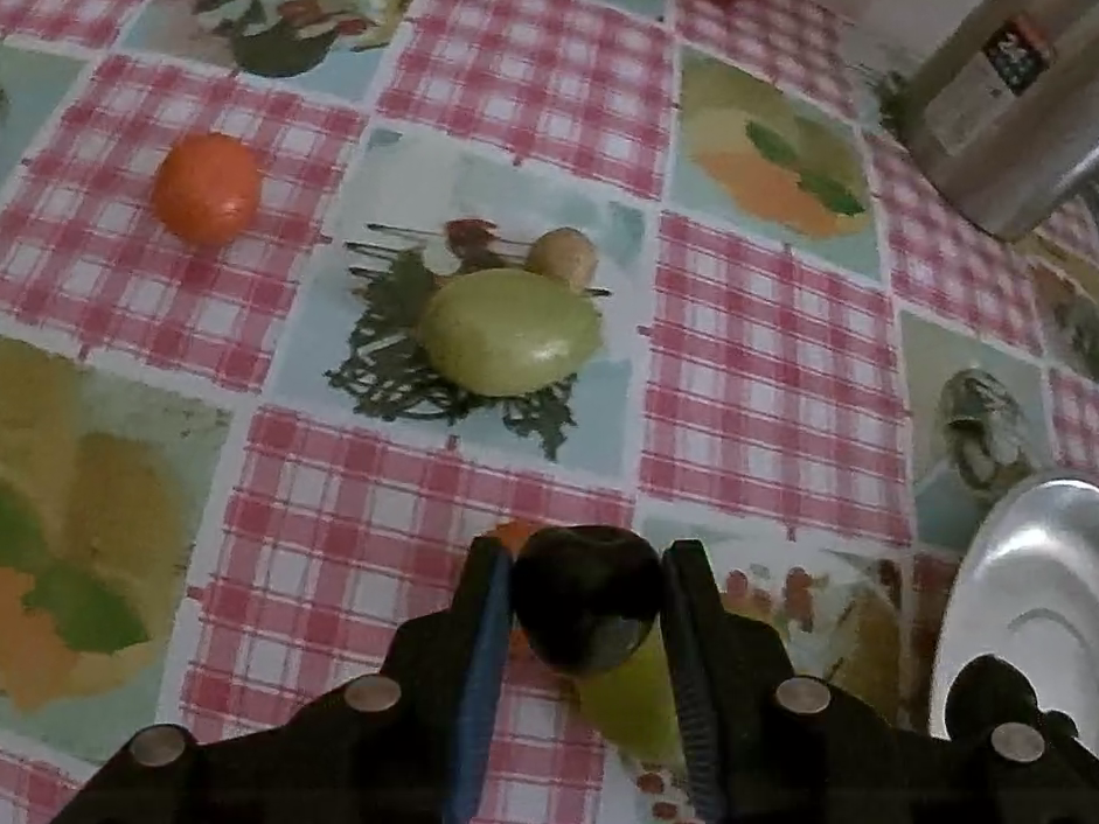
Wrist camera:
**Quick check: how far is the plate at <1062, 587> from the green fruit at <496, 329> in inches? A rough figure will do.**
Just about 12 inches.

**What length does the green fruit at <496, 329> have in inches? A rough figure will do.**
I'd guess 2 inches.

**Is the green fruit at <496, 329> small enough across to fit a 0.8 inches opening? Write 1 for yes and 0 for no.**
0

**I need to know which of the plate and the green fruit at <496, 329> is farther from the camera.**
The plate is further away.

